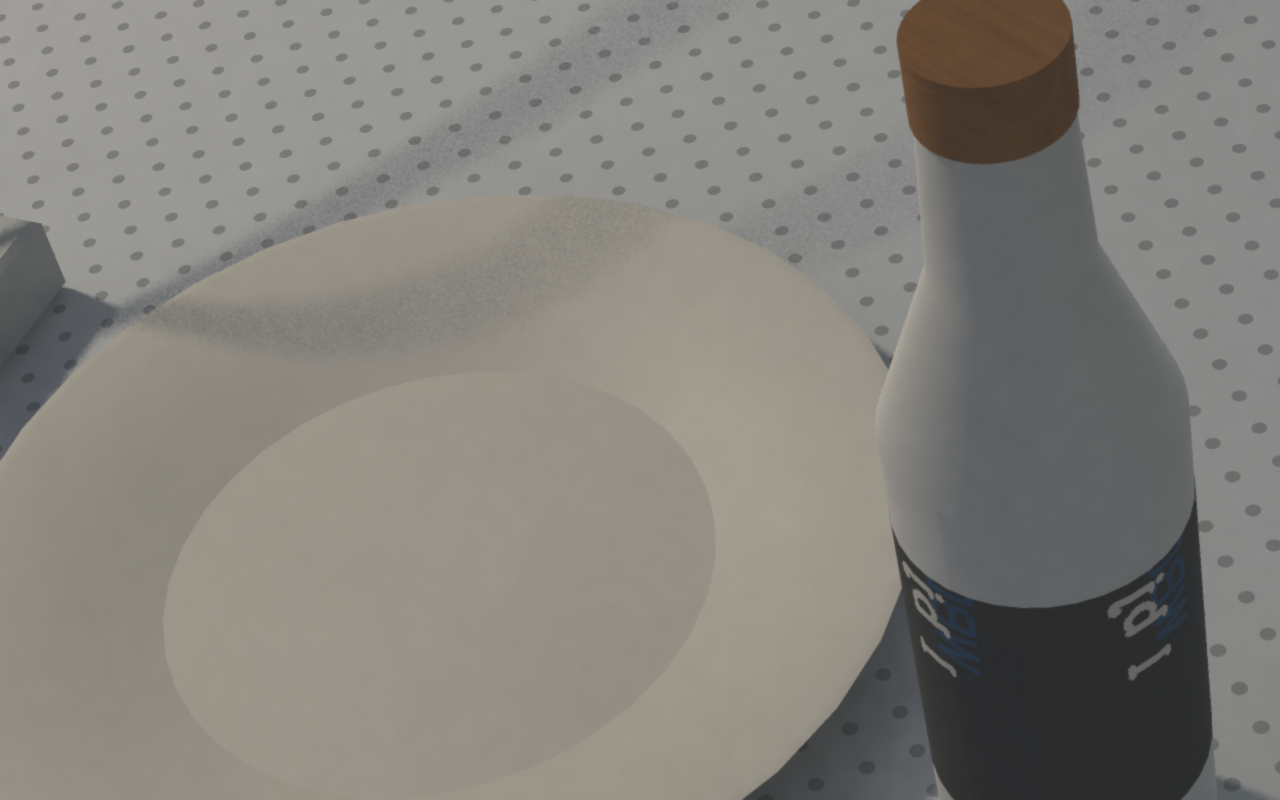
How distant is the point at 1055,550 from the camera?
1.886 ft

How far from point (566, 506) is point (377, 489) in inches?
2.05

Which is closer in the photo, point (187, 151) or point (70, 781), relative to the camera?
point (70, 781)

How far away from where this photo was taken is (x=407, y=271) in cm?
84.1

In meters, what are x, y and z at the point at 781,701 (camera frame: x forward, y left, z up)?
(0.709, -0.033, -0.069)

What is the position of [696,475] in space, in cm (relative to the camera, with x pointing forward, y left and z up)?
(78.2, -1.4, -1.9)

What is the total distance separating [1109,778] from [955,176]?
0.498ft

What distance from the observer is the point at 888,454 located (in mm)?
586

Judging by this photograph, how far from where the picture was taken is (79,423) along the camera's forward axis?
2.678ft

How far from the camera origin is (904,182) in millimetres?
853

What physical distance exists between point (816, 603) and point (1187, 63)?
227 millimetres

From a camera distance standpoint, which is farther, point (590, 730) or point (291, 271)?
point (291, 271)

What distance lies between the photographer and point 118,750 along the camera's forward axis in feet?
2.44

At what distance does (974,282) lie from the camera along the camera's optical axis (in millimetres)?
549

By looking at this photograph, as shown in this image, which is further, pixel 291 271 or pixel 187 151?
pixel 187 151

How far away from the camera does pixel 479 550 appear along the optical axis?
77.7 centimetres

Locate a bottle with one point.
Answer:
[1036, 445]
